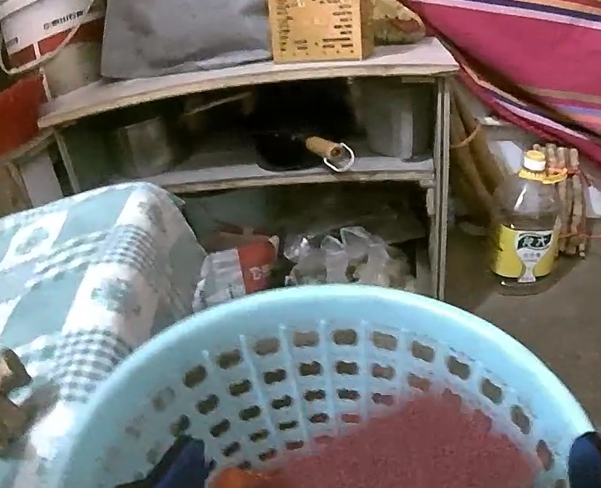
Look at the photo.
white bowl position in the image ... not found
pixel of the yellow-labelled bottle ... (524,234)
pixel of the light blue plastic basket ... (150,396)
